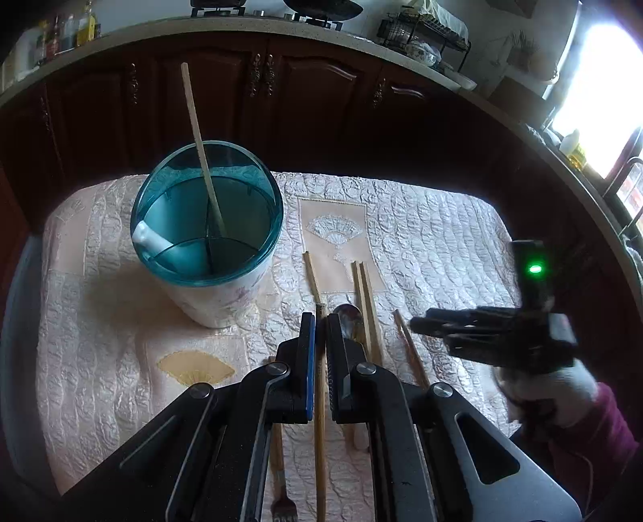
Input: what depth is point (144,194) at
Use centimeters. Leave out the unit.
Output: 15.4
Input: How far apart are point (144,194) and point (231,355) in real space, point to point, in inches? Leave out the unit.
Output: 6.6
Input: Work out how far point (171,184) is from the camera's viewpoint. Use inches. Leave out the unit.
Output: 7.1
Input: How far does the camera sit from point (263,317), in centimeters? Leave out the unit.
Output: 25.6
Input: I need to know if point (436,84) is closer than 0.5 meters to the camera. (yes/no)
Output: no
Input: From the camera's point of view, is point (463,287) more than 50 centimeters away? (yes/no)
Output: no
